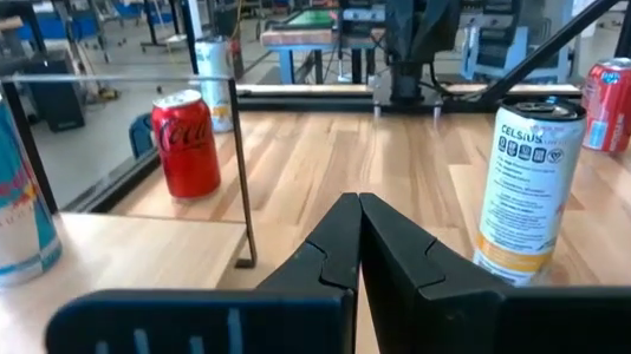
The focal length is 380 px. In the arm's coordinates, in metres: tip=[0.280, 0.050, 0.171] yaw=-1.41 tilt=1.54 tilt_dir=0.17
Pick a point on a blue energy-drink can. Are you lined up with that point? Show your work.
Blue energy-drink can: at (0, 218)
Spot straight below the gripper: below the picture
Gap right in the picture ≈ -0.241 m
Gap up in the picture ≈ 0.129 m
Picture right, in the arm's axes = (cos(yaw), sin(yaw)) = (cos(-1.41), sin(-1.41)) = (0.160, -0.987)
Picture up, in the arm's axes = (-sin(yaw), cos(yaw)) = (0.987, 0.160)
Move = gap right × picture right + gap up × picture up = -0.241 × (0.160, -0.987) + 0.129 × (0.987, 0.160) = (0.089, 0.259) m
New position = tip + move = (0.280, 0.050) + (0.089, 0.259) = (0.369, 0.309) m
Distance to move = √(0.089² + 0.259²) = 0.274 m
Lined up (within 0.02 m)? 0.274 ≥ 0.02, so no
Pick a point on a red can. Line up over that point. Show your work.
Red can: at (182, 123)
Spot straight below the gripper: below the picture
Gap right in the picture ≈ -0.175 m
Gap up in the picture ≈ 0.309 m
Picture right, in the arm's axes = (cos(yaw), sin(yaw)) = (cos(-1.41), sin(-1.41)) = (0.160, -0.987)
Picture up, in the arm's axes = (-sin(yaw), cos(yaw)) = (0.987, 0.160)
Move = gap right × picture right + gap up × picture up = -0.175 × (0.160, -0.987) + 0.309 × (0.987, 0.160) = (0.277, 0.222) m
New position = tip + move = (0.280, 0.050) + (0.277, 0.222) = (0.557, 0.272) m
Distance to move = √(0.277² + 0.222²) = 0.355 m
Lined up before moving (within 0.02 m)? 0.355 ≥ 0.02, so no
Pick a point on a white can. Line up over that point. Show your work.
White can: at (539, 135)
Spot straight below the gripper: below the picture
Gap right in the picture ≈ 0.128 m
Gap up in the picture ≈ 0.140 m
Picture right, in the arm's axes = (cos(yaw), sin(yaw)) = (cos(-1.41), sin(-1.41)) = (0.160, -0.987)
Picture up, in the arm's axes = (-sin(yaw), cos(yaw)) = (0.987, 0.160)
Move = gap right × picture right + gap up × picture up = 0.128 × (0.160, -0.987) + 0.140 × (0.987, 0.160) = (0.159, -0.104) m
New position = tip + move = (0.280, 0.050) + (0.159, -0.104) = (0.439, -0.054) m
Distance to move = √(0.159² + (-0.104)²) = 0.190 m
Lined up before moving (within 0.02 m)? 0.190 ≥ 0.02, so no
